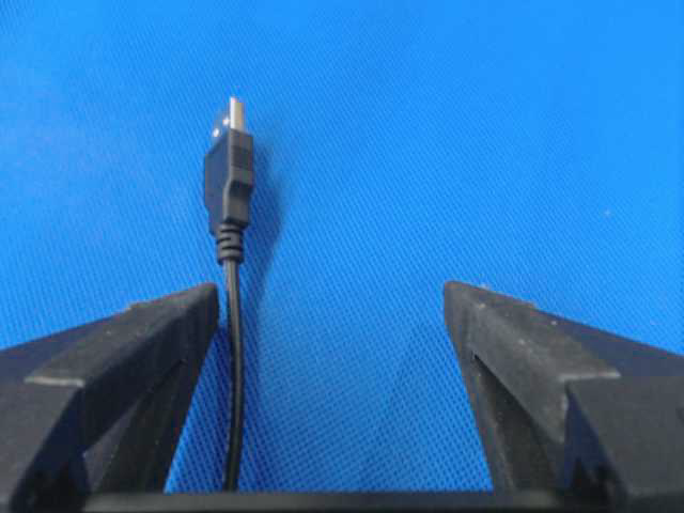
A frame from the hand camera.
Do you think the point at (281, 429) or the point at (102, 431) is closer to the camera? Answer: the point at (102, 431)
I'm checking: the point at (605, 44) further than 9 centimetres from the camera? (yes/no) Answer: yes
Please tell me the depth of the point at (220, 485) as seen from the camera. Report lengths in cm. Round it. Say it as you would aloud. Answer: fifteen centimetres
Distance from camera: which is greater, the point at (301, 281) or the point at (485, 124)? Answer: the point at (485, 124)
Depth to the point at (305, 348), please. Report lengths in cm. Round it. Say it as you would aloud. Answer: seventeen centimetres
What is the direct line distance between the point at (605, 44) and the point at (485, 124) in cm? Round it. Say it as you would aloud. Answer: five centimetres
